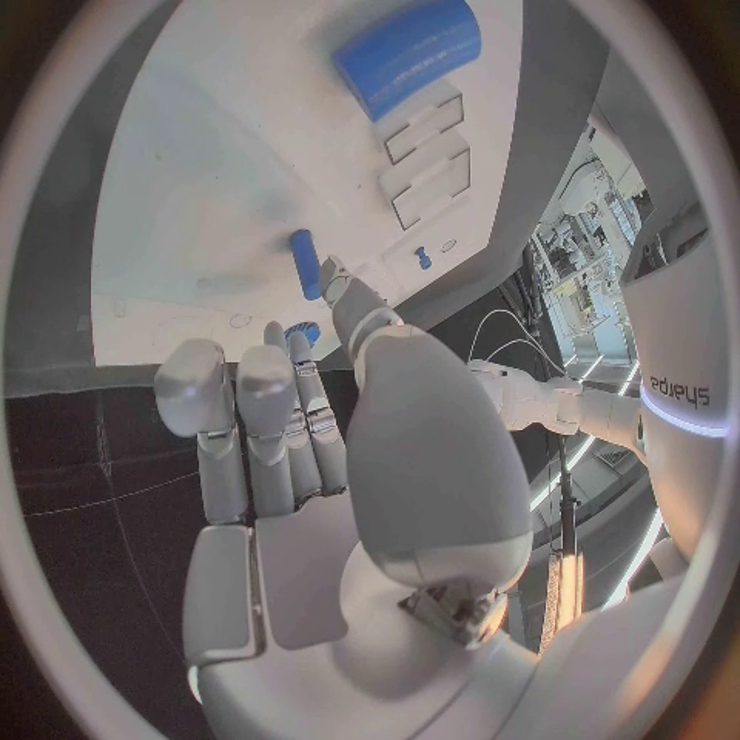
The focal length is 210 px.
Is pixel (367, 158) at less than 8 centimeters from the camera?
No.
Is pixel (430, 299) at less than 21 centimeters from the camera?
No.
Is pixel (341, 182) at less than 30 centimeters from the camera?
Yes.
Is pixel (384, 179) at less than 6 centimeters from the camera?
No.
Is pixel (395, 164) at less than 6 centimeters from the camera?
No.
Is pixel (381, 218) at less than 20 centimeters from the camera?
Yes.
